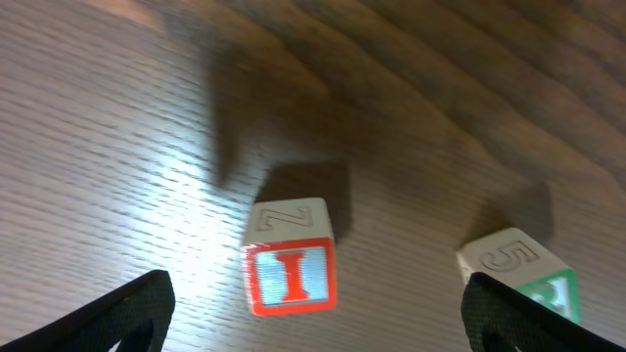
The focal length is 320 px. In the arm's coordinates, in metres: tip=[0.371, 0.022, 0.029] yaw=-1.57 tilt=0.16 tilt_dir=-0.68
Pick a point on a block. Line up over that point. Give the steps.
Block: pixel (288, 248)
Where the gripper would land: (309, 268)
Error right in the image ≈ -0.007 m
Error up in the image ≈ 0.008 m
Image right, in the arm's axes = (cos(yaw), sin(yaw)) = (cos(-1.57), sin(-1.57)) = (0.001, -1.000)
Image up, in the arm's axes = (-sin(yaw), cos(yaw)) = (1.000, 0.001)
Move = error right × image right + error up × image up = -0.007 × (0.001, -1.000) + 0.008 × (1.000, 0.001) = (0.008, 0.007) m
New position = tip + move = (0.371, 0.022) + (0.008, 0.007) = (0.379, 0.029) m
Length of the move = √(0.008² + 0.007²) = 0.011 m
Lined up before moving (within 0.02 m)? 0.011 < 0.02, so yes
